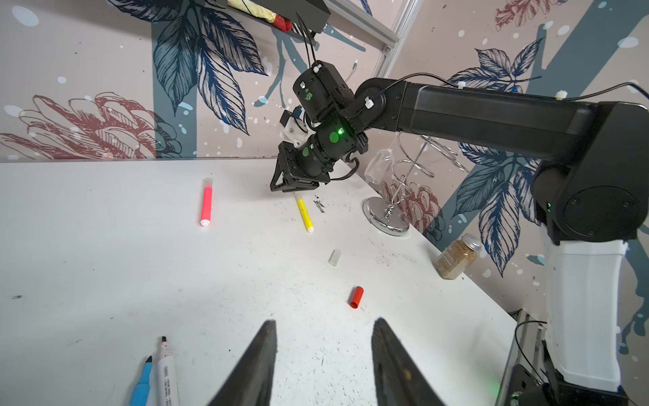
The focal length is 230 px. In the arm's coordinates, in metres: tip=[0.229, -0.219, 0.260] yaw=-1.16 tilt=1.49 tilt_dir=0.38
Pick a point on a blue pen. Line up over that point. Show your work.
Blue pen: at (141, 383)
Where the gripper would land: below the picture
Error right in the picture: about -0.107 m
Error up in the picture: about 0.050 m
Picture right, in the arm's axes = (cos(yaw), sin(yaw)) = (cos(-1.16), sin(-1.16)) = (0.399, -0.917)
Picture up, in the arm's axes = (-sin(yaw), cos(yaw)) = (0.917, 0.399)
Move = error right * picture right + error up * picture up = -0.107 * (0.399, -0.917) + 0.050 * (0.917, 0.399) = (0.003, 0.118) m
New position = tip + move = (0.229, -0.219) + (0.003, 0.118) = (0.232, -0.101) m
Distance to move = sqrt(0.003^2 + 0.118^2) = 0.118 m
Already lined up (within 0.02 m)? 0.118 >= 0.02, so no
